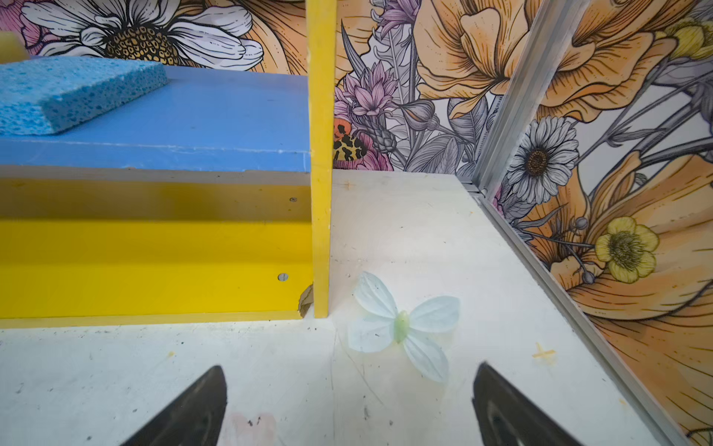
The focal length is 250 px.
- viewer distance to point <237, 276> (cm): 23.5
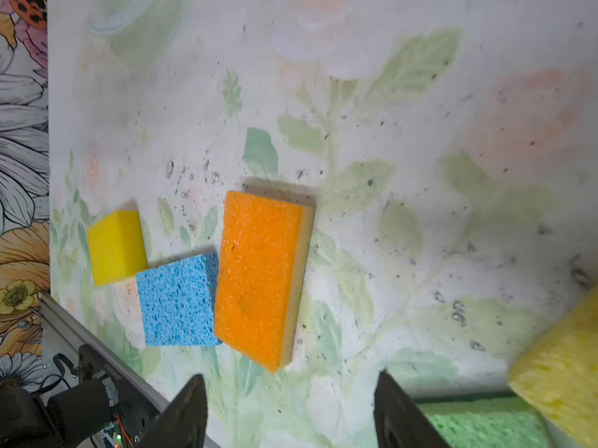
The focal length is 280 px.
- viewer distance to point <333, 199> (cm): 18.9
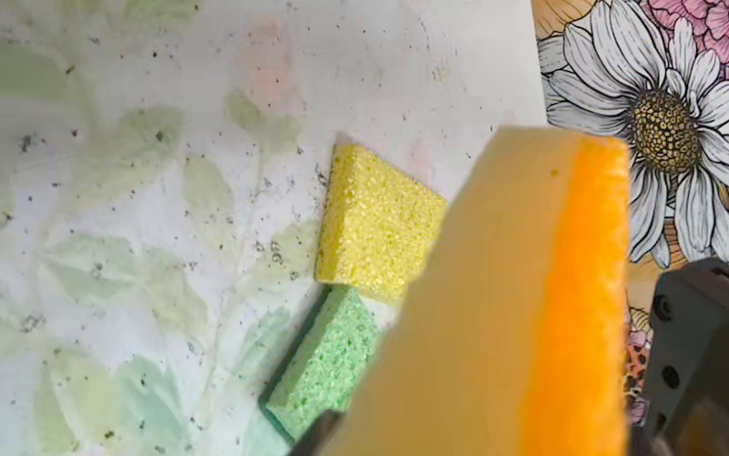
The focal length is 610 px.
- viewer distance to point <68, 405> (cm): 26.7
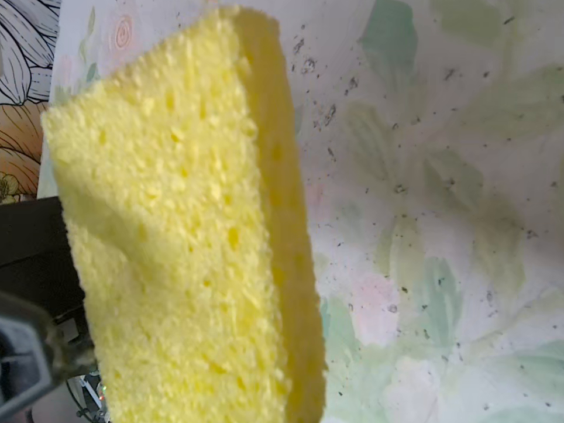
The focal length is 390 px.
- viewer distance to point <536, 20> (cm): 17.8
